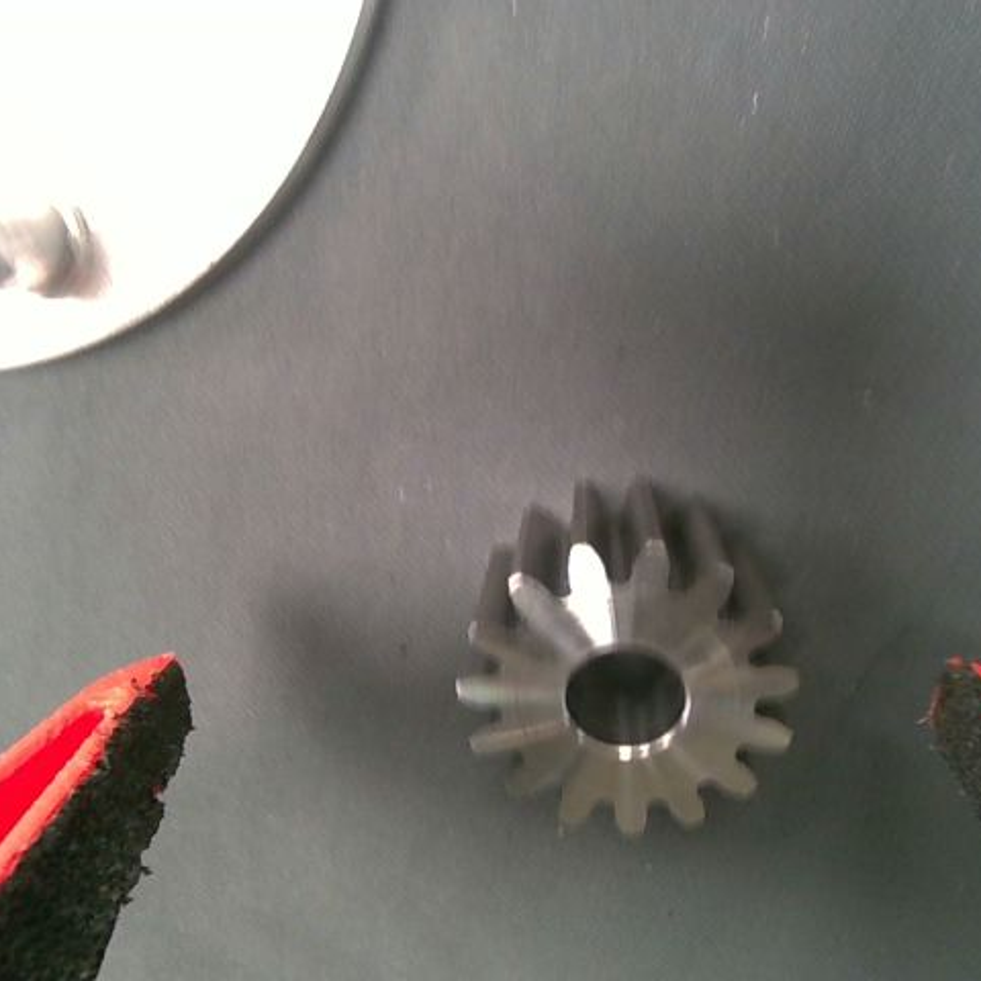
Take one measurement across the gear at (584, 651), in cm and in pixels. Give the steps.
True size ≈ 4.2 cm
Endpoints: (470, 637), (796, 679)
Size in pixels = √((796 − 470)² + (679 − 637)²) = 329 px
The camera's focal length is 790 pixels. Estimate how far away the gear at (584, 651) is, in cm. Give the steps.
Distance = focal length × true size / size in pixels = 790 × 4.2 / 329 = 10.1 cm
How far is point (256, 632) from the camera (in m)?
0.127
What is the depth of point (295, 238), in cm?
10.6
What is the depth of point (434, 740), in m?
0.130
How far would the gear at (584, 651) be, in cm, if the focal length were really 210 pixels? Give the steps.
Distance = focal length × true size / size in pixels = 210 × 4.2 / 329 = 2.7 cm
